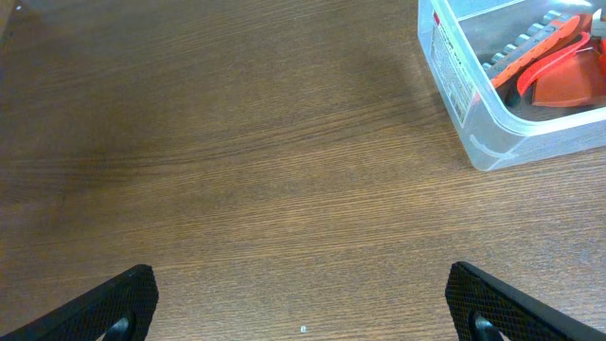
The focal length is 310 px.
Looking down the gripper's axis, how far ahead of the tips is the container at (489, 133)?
12.2 cm
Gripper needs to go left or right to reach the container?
Right
